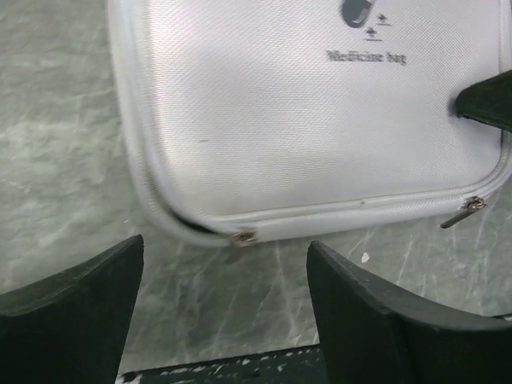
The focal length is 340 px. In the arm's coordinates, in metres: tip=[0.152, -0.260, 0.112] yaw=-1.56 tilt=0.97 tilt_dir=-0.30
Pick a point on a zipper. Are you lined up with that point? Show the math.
Zipper: pixel (476, 204)
Going straight down, the gripper lands at: (213, 243)
Error right in the image ≈ 0.190 m
Error up in the image ≈ 0.023 m
Image right, in the arm's axes = (cos(yaw), sin(yaw)) = (cos(-1.56), sin(-1.56)) = (0.011, -1.000)
Image up, in the arm's axes = (-sin(yaw), cos(yaw)) = (1.000, 0.011)
Move = error right · image right + error up · image up = 0.190 · (0.011, -1.000) + 0.023 · (1.000, 0.011) = (0.025, -0.190) m
Target = tip + move = (0.152, -0.260) + (0.025, -0.190) = (0.177, -0.450) m
Distance to move = √(0.025² + (-0.190)²) = 0.192 m
Lined up (within 0.02 m)? 0.192 ≥ 0.02, so no
